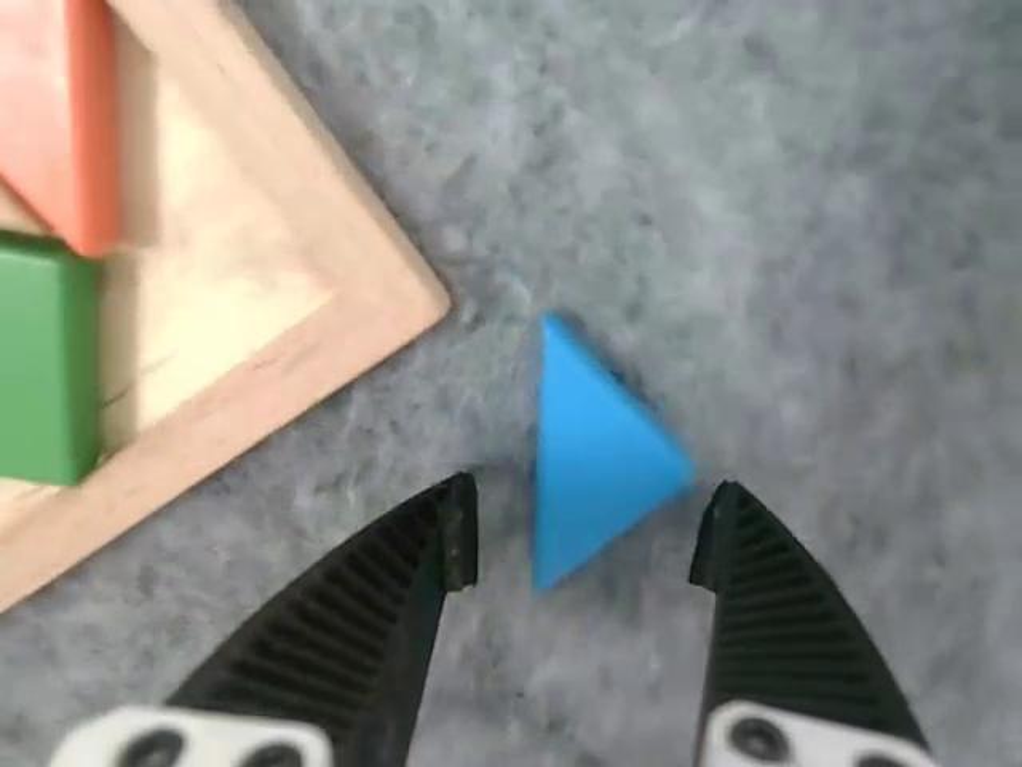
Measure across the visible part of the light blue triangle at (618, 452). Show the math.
True span ≈ 2.5 cm
Edges: (536, 451), (687, 454)
Span in pixels = √((687 − 536)² + (454 − 451)²) = 151 px
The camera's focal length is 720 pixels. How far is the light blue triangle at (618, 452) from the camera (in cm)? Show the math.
Distance = focal length × true span / span in pixels = 720 × 2.5 / 151 = 11.9 cm
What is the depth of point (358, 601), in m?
0.095
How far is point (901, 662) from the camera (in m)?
0.147
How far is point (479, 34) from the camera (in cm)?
9.6
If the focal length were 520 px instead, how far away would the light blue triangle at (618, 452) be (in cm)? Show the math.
Distance = focal length × true span / span in pixels = 520 × 2.5 / 151 = 8.6 cm
